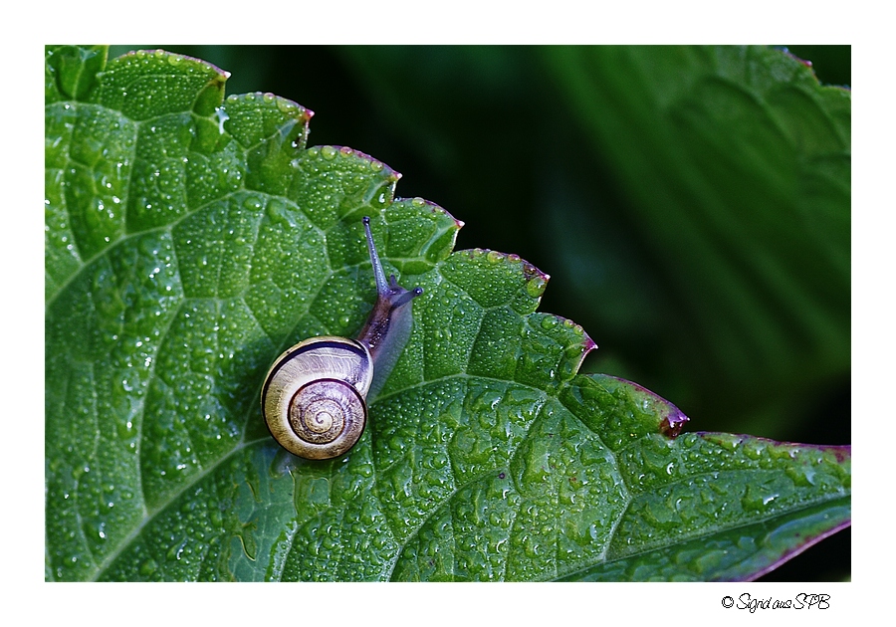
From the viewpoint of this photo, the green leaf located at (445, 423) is 5.1 inches away.
